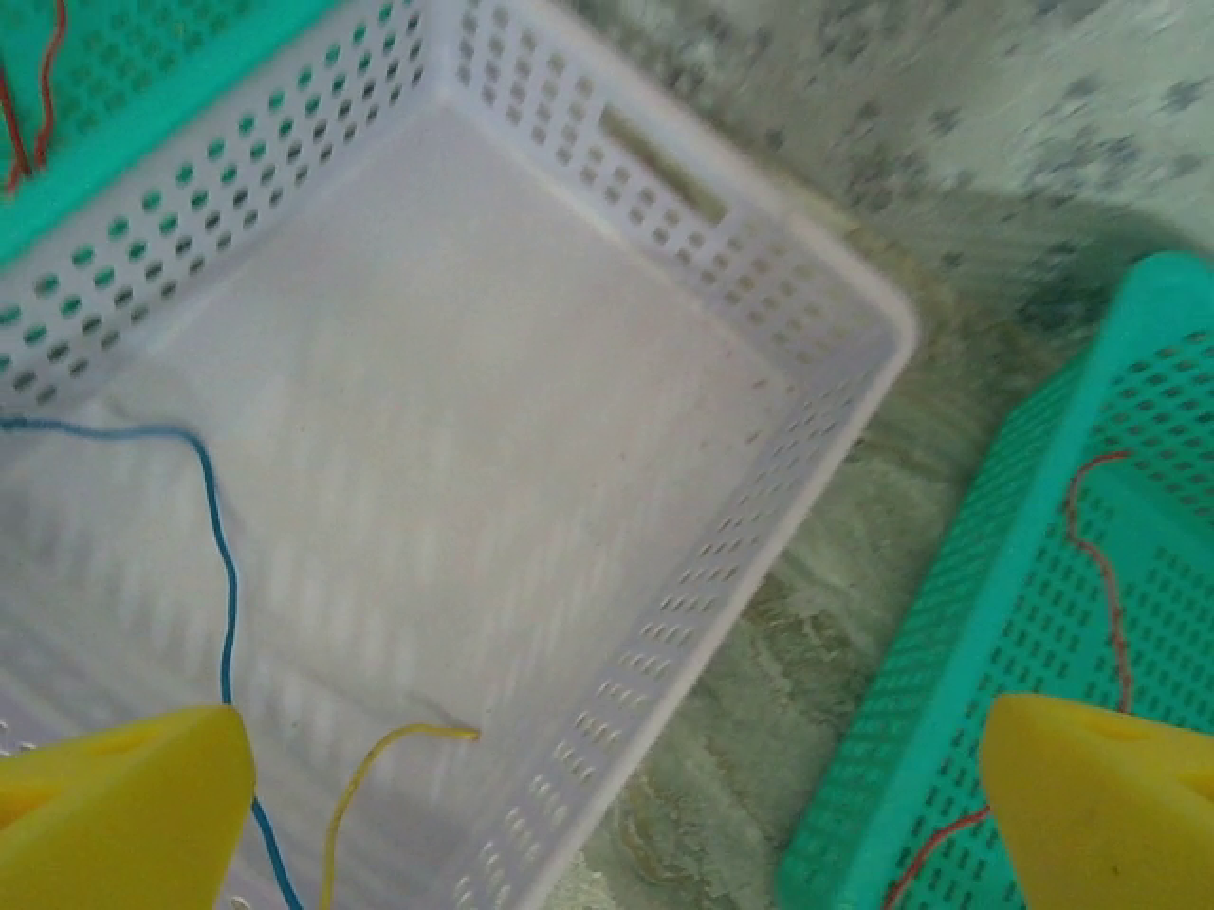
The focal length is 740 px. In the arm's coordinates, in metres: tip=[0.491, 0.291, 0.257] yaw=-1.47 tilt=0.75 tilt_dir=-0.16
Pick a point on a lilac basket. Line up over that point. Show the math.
Lilac basket: pixel (750, 493)
Spot straight below the gripper: (489, 691)
Error right in the image ≈ 0.110 m
Error up in the image ≈ 0.081 m
Image right, in the arm's axes = (cos(yaw), sin(yaw)) = (cos(-1.47), sin(-1.47)) = (0.101, -0.995)
Image up, in the arm's axes = (-sin(yaw), cos(yaw)) = (0.995, 0.101)
Move = error right × image right + error up × image up = 0.110 × (0.101, -0.995) + 0.081 × (0.995, 0.101) = (0.092, -0.101) m
Goal = tip + move = (0.491, 0.291) + (0.092, -0.101) = (0.583, 0.190) m
Length of the move = √(0.092² + (-0.101)²) = 0.137 m
Lined up before moving (within 0.02 m)? 0.137 ≥ 0.02, so no
